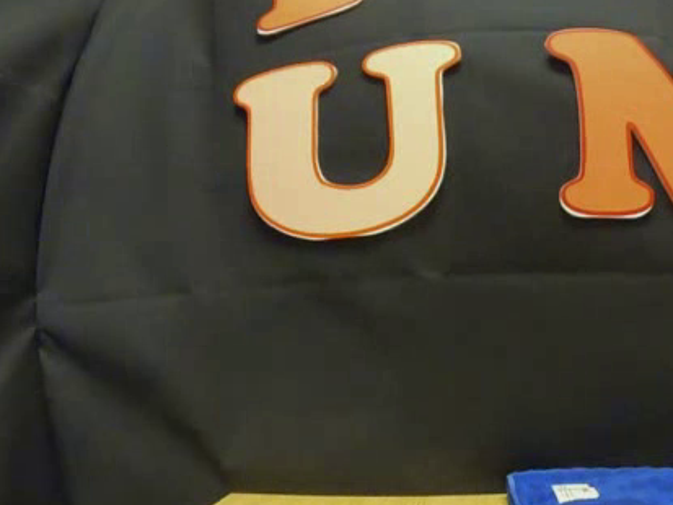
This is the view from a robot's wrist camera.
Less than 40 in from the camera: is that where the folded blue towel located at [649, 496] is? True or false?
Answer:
True.
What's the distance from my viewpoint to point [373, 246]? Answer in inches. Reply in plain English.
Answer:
It's 27.6 in away.
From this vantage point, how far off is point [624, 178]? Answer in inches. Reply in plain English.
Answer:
Maybe 23.4 in.
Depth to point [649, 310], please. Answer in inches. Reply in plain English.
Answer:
Close to 22.2 in.
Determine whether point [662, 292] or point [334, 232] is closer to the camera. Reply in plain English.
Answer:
Point [662, 292].
